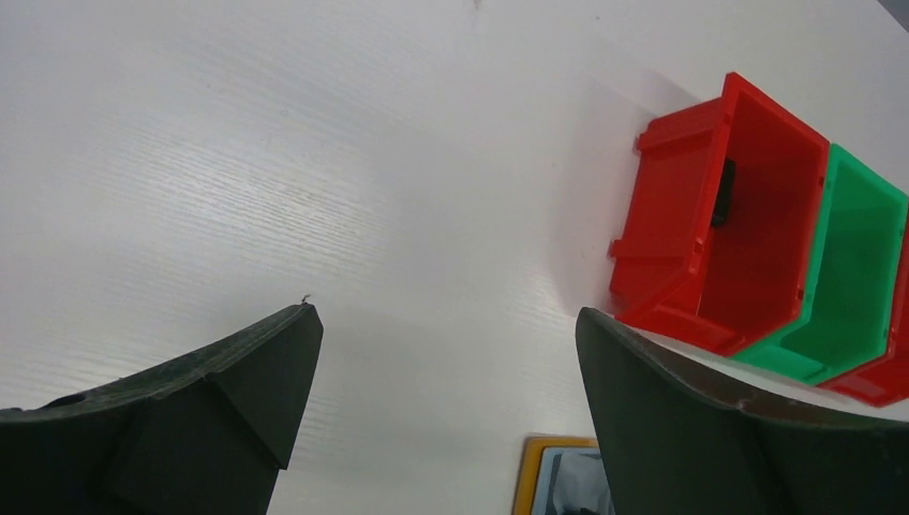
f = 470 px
For the red bin near (733, 258), the width is 132 mm.
Judging from the image, the red bin near (733, 258) is about 185 mm long.
